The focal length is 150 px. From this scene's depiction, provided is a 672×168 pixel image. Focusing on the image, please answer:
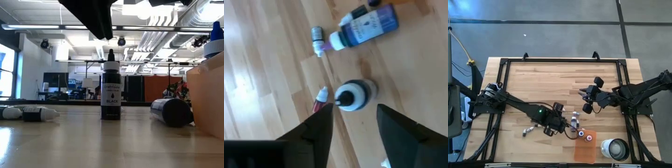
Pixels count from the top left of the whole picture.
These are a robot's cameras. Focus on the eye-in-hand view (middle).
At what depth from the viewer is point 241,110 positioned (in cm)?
35.1

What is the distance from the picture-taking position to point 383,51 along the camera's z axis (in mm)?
222

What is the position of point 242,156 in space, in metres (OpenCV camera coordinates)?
(-0.022, 0.017, 0.036)

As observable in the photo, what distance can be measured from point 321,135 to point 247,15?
357 mm

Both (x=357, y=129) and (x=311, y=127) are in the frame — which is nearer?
(x=311, y=127)

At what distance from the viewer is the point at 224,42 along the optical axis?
14.23 inches

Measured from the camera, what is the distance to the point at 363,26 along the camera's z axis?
199 mm

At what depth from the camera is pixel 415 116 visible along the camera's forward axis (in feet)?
0.68

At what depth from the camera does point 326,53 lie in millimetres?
259

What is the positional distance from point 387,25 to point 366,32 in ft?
0.09

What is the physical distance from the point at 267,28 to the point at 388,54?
0.24 m

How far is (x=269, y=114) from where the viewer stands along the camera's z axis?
319 millimetres

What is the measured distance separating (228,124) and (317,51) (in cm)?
29.6

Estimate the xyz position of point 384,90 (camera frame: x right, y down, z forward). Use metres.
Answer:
(0.073, 0.010, 0.224)

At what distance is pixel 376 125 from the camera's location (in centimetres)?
23.1

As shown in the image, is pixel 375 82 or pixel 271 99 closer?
pixel 375 82

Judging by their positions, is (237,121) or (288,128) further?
(237,121)
